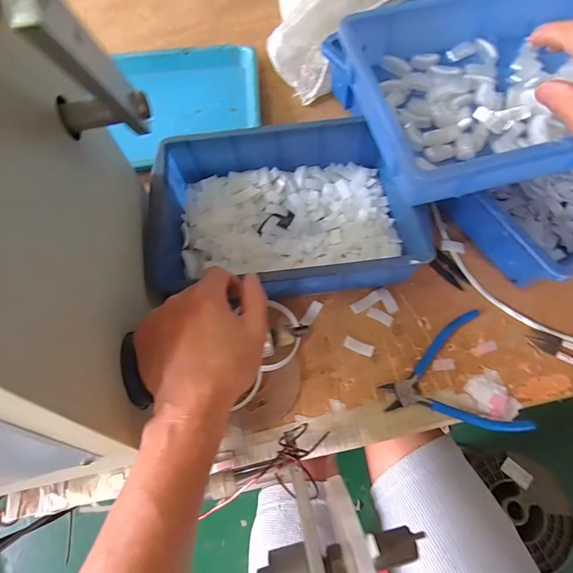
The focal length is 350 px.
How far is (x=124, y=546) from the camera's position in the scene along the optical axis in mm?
191

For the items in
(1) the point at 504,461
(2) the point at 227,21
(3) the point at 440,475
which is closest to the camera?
(3) the point at 440,475

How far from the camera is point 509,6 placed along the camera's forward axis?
0.469 meters

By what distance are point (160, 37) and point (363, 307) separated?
61.9cm

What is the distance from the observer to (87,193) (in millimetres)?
273

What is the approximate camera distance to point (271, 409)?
0.379m

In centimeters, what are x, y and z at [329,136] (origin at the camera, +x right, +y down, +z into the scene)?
(5.4, -18.6, 43.5)

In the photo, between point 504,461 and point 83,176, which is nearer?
point 83,176

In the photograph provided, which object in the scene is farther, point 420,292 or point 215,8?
point 215,8

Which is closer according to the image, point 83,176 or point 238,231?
point 83,176

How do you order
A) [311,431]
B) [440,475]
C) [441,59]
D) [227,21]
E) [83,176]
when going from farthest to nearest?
[227,21]
[441,59]
[440,475]
[311,431]
[83,176]

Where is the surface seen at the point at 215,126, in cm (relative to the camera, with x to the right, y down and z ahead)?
(-10.9, -24.7, 54.2)

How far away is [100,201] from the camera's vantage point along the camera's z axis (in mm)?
290

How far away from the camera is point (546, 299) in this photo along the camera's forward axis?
0.415 metres

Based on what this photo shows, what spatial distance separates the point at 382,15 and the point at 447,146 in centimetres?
17.5

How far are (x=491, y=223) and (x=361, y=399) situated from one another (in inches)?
9.50

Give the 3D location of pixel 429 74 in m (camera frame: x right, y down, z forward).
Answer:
(0.174, -0.258, 0.427)

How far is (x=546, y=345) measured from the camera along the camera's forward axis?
0.388 meters

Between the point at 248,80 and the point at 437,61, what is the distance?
291 millimetres

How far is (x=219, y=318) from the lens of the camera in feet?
0.819

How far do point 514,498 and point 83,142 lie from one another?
916 mm

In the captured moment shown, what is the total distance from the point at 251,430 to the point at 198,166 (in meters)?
0.332

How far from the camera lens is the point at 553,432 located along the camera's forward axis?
0.991 meters
